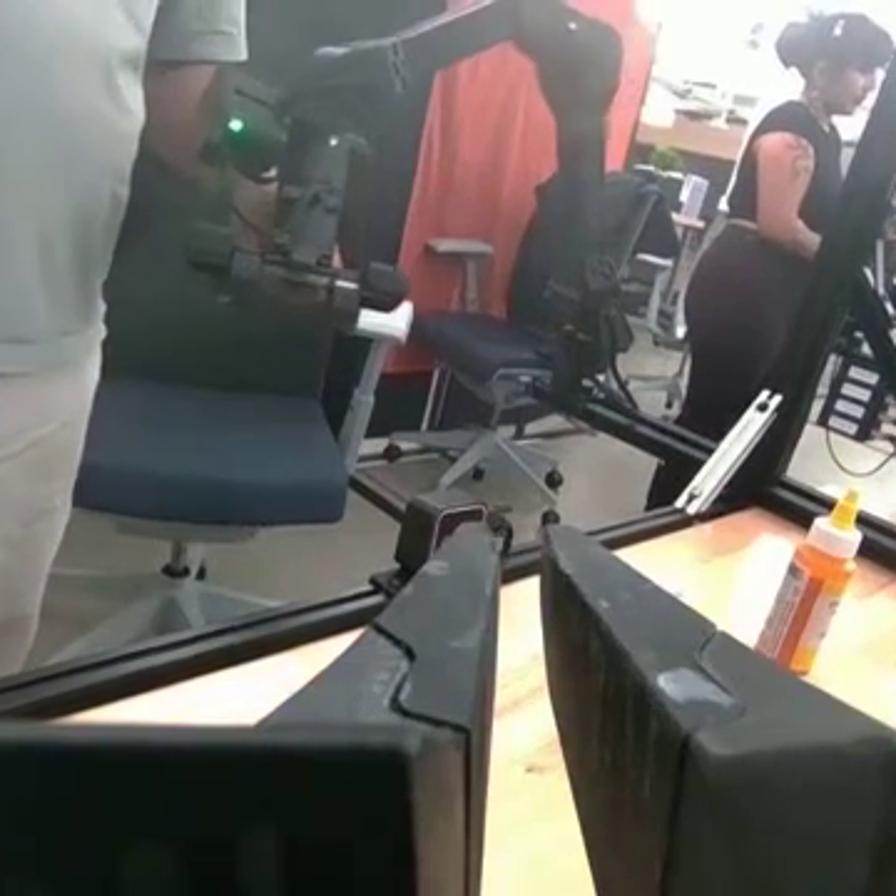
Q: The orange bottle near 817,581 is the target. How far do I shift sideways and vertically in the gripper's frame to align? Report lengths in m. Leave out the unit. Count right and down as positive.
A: [0.199, 0.167]
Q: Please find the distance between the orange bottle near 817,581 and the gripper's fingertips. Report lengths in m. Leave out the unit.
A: 0.393
